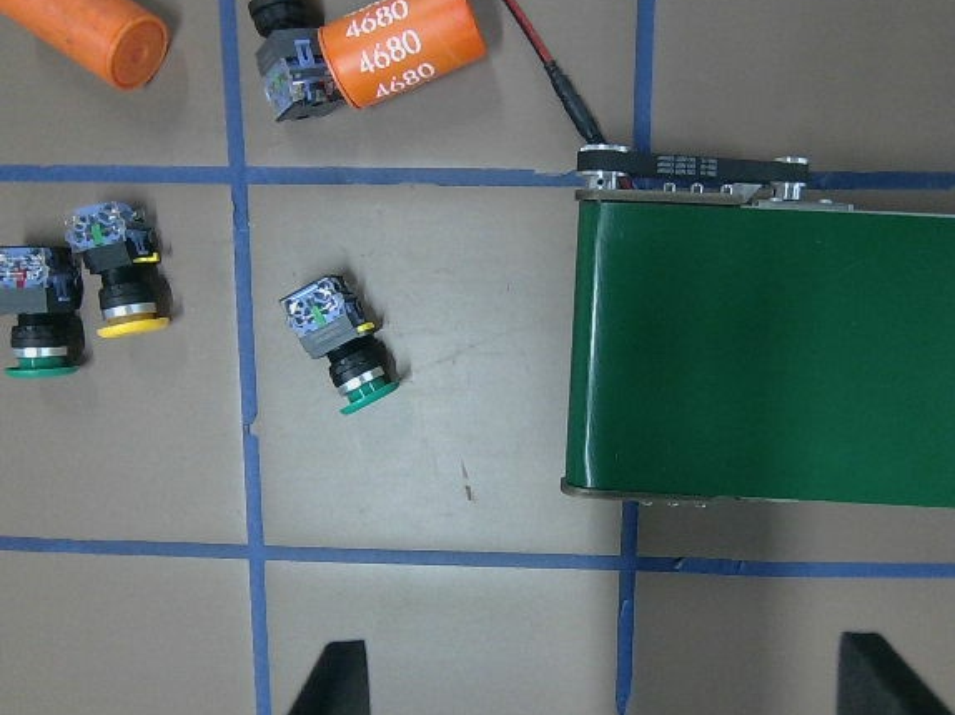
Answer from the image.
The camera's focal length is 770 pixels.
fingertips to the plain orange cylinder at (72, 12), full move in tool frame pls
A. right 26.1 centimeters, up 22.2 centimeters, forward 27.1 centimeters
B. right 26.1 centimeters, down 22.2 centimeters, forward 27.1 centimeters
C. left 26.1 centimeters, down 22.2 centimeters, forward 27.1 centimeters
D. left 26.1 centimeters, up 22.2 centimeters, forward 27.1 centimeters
D. left 26.1 centimeters, up 22.2 centimeters, forward 27.1 centimeters
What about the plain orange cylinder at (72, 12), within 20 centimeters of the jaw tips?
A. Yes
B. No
B. No
